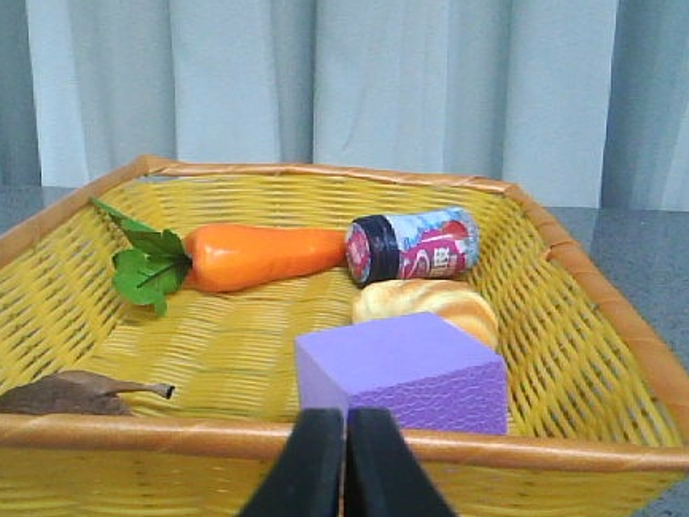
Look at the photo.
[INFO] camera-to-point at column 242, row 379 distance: 15.2 in.
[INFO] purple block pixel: column 400, row 371
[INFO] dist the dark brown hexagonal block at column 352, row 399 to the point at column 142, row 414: Not found.
